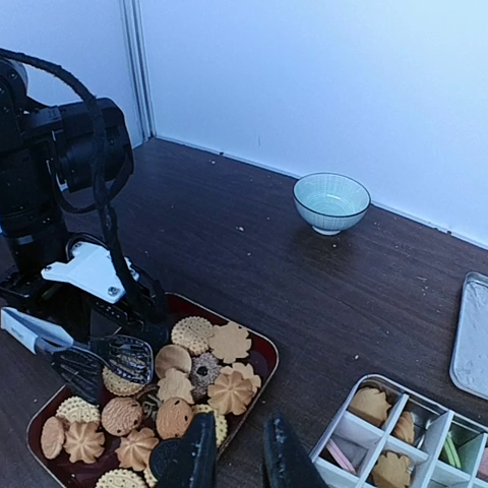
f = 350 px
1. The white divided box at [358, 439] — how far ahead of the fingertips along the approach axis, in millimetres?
Around 96 mm.
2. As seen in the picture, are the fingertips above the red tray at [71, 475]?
Yes.
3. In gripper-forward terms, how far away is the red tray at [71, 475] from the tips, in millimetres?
Around 74 mm.
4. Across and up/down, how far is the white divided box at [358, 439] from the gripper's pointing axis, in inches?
Right: 4.1 in, down: 6.5 in.
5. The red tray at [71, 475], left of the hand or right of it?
Left.
